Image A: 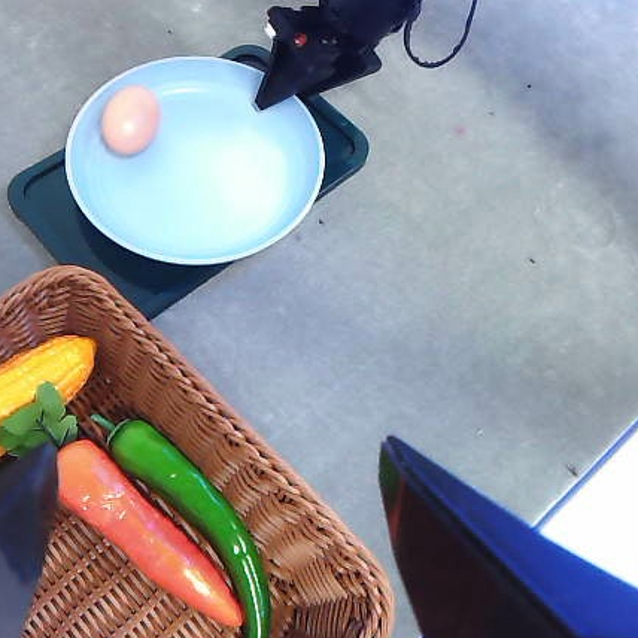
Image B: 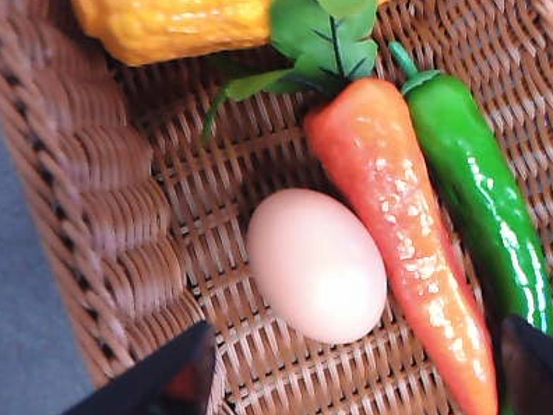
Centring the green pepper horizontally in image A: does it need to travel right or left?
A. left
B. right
B.
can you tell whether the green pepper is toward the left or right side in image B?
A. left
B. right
B.
